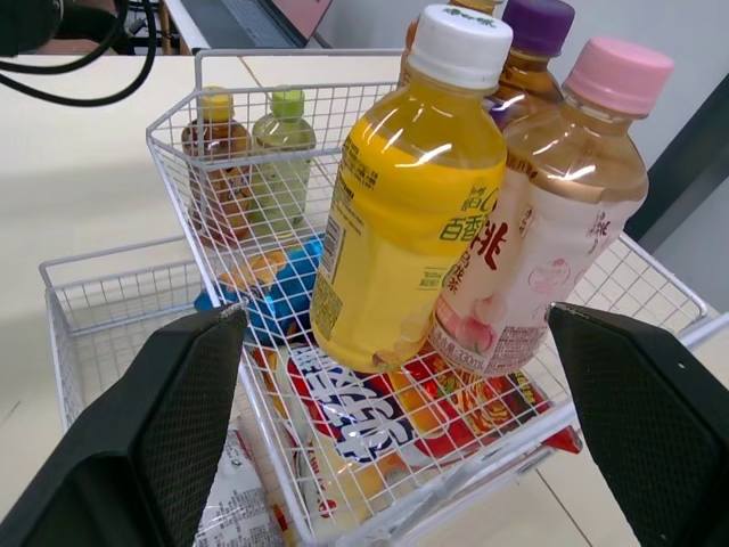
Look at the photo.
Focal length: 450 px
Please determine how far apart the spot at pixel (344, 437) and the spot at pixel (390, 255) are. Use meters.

Around 0.133 metres

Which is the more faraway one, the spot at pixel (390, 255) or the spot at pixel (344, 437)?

The spot at pixel (344, 437)

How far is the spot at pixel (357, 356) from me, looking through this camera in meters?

Around 0.232 metres

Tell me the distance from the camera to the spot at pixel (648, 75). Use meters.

Around 0.160 metres

